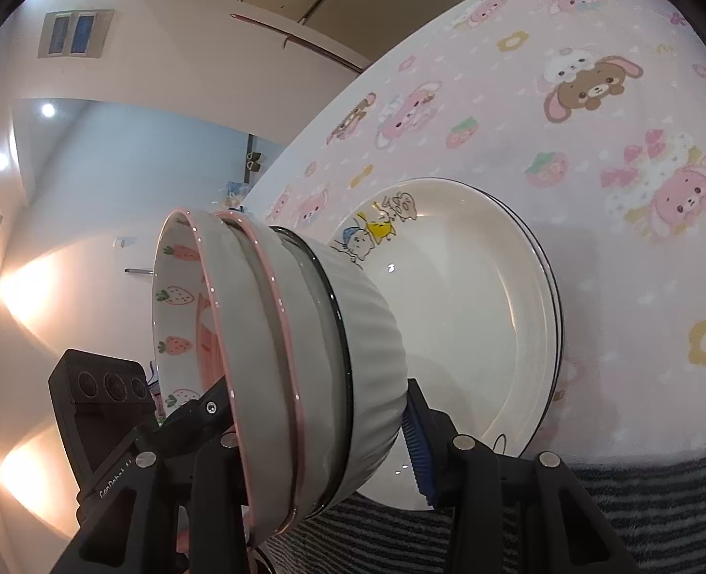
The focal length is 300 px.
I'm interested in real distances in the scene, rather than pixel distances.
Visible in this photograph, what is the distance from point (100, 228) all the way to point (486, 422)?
293.2 cm

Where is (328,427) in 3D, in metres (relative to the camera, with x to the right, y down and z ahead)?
(-0.006, 0.038, 0.074)

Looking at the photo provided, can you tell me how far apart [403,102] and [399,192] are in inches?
5.98

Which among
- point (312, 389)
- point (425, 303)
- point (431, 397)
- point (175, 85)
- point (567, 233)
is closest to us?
point (312, 389)

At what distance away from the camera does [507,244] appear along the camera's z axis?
0.438 feet

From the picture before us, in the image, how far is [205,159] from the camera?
2759mm

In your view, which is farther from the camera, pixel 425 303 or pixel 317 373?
pixel 425 303

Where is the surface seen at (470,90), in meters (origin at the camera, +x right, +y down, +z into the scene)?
(0.100, -0.169, 0.199)

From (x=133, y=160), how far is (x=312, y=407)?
3338 mm

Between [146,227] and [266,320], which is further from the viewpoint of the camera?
[146,227]

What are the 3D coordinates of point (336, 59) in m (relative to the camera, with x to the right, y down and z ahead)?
(-0.069, -1.064, 1.085)

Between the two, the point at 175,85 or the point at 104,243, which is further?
the point at 104,243

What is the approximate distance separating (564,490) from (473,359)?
117mm

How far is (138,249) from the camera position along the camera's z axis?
2.077 metres

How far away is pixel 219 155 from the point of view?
9.515 feet

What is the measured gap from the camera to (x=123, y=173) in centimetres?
210.5

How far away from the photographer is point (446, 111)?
8.58 inches

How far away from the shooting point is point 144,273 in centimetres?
206.9

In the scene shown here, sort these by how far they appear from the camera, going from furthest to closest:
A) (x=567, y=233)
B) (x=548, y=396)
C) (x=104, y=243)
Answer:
(x=104, y=243)
(x=567, y=233)
(x=548, y=396)

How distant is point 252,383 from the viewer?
0.063 metres

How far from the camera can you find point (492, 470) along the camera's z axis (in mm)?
60

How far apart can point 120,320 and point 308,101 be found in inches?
83.24

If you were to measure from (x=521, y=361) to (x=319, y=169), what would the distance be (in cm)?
33.2
